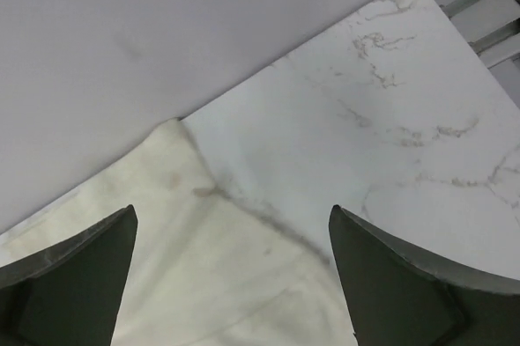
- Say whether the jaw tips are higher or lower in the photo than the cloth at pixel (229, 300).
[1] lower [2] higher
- 2
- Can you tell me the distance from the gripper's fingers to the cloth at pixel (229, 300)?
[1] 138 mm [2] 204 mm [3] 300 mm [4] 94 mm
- 4
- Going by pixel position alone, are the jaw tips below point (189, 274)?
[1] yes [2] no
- 2
